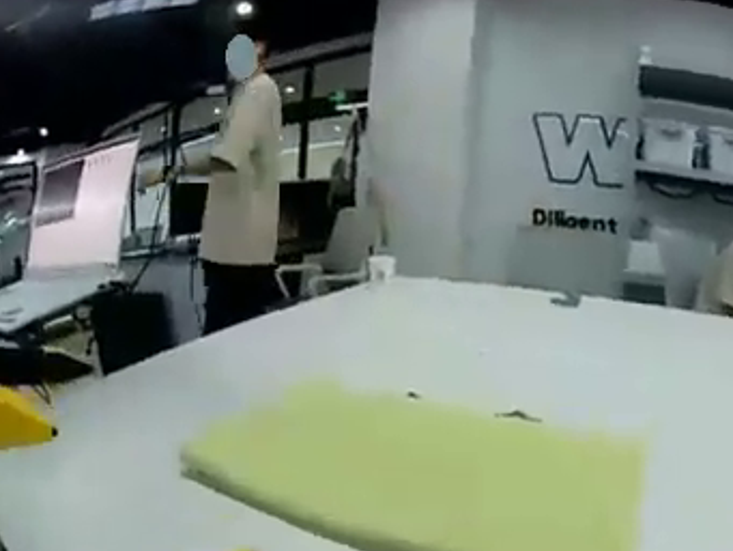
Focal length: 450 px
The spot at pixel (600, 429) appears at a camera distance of 40.1 cm.
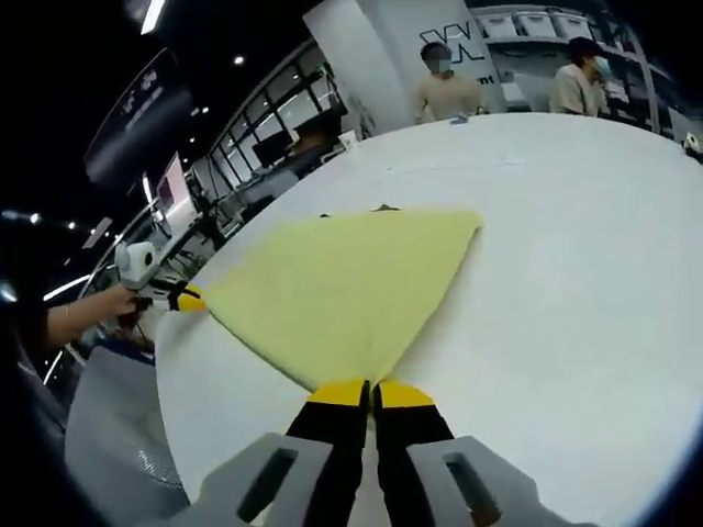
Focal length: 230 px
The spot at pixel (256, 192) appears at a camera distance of 250.7 cm.
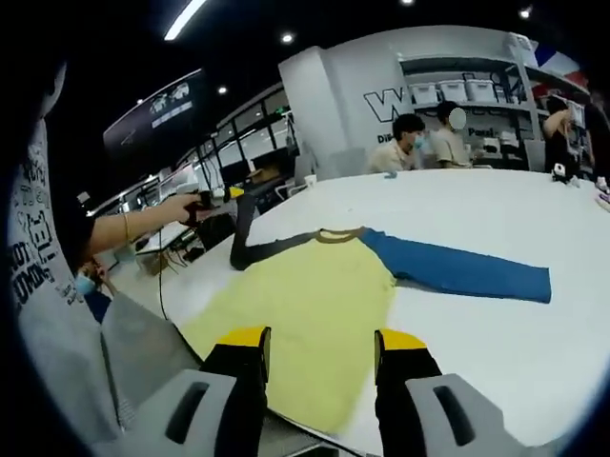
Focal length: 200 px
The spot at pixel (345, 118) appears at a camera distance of 245.8 cm.
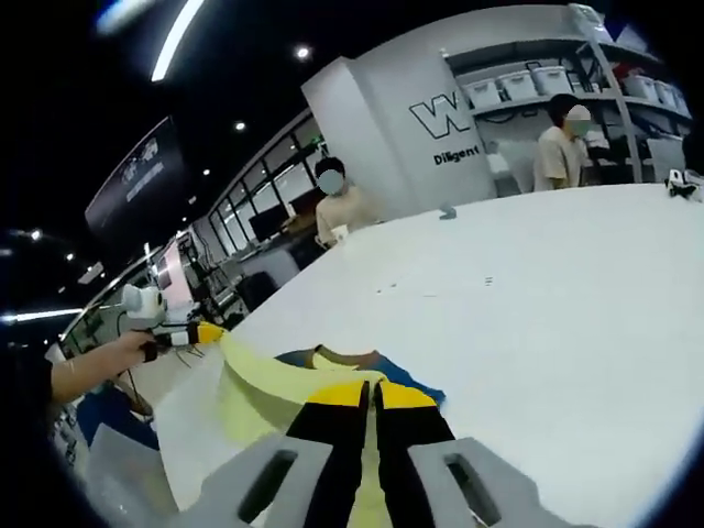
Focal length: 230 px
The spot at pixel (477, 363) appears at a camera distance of 24.0 cm.
